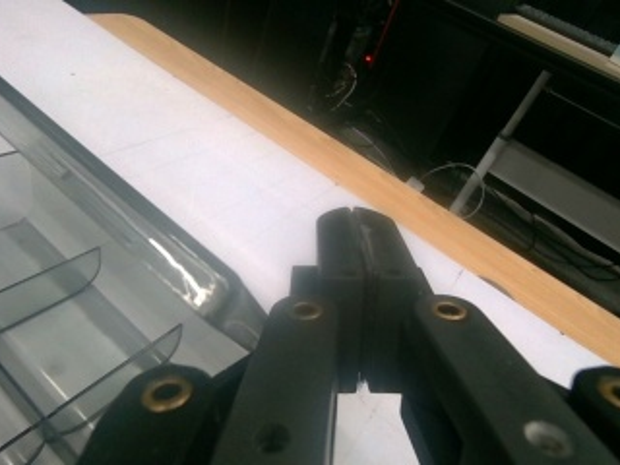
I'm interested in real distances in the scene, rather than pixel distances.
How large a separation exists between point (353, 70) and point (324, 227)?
6.125 ft

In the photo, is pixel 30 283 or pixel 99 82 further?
pixel 99 82

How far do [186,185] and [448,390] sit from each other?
0.268 m

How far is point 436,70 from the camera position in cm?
155.9

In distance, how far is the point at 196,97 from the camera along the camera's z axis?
1.288 ft

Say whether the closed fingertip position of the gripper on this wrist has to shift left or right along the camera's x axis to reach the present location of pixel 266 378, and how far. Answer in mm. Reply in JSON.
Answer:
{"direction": "left", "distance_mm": 17}

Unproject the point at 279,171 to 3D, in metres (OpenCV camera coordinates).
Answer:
(-0.024, -0.049, 0.343)

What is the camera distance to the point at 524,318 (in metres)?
0.293

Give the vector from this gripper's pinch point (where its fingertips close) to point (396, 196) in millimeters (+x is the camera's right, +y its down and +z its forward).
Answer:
(72, -41, 289)

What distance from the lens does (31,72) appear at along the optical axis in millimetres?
348

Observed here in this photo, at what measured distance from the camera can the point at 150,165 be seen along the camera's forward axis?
0.988 feet

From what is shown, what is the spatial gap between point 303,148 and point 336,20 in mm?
1447

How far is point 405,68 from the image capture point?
1.727 metres

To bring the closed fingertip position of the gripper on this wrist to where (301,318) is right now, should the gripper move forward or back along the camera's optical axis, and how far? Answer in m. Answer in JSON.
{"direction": "back", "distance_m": 0.041}

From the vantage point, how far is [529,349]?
0.270 m

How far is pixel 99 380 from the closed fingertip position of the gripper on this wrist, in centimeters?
13.0

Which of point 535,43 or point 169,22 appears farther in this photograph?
point 169,22

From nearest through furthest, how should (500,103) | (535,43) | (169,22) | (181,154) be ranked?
(181,154), (535,43), (169,22), (500,103)

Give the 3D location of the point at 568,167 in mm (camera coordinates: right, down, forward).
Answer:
(873, -219, 1398)

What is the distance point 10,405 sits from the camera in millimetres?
163

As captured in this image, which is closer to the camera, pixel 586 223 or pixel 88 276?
pixel 88 276

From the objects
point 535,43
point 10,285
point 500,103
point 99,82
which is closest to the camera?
point 10,285

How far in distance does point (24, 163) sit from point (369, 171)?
11.55 inches

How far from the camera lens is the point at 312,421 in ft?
0.165

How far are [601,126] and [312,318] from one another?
1577 mm

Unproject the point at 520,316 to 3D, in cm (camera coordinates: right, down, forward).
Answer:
(14.8, 5.9, 29.3)

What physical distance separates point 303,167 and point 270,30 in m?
1.171
